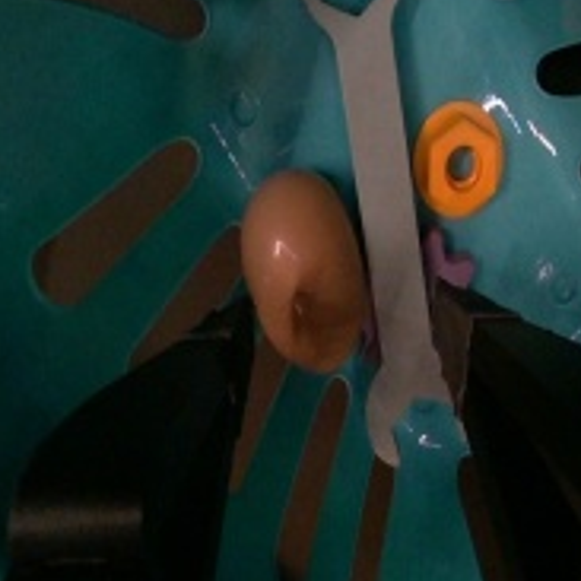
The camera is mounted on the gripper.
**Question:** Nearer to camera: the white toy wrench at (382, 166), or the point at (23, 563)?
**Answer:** The point at (23, 563).

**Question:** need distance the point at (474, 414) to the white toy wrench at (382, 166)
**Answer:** 7.7 cm.

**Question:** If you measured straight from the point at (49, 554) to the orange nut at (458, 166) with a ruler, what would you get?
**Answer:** 15.3 cm.

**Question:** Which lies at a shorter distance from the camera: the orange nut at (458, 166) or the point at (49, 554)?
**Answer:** The point at (49, 554).

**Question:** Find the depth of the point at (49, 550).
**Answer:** 7.4 cm.

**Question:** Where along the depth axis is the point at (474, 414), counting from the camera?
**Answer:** 12.0 cm.

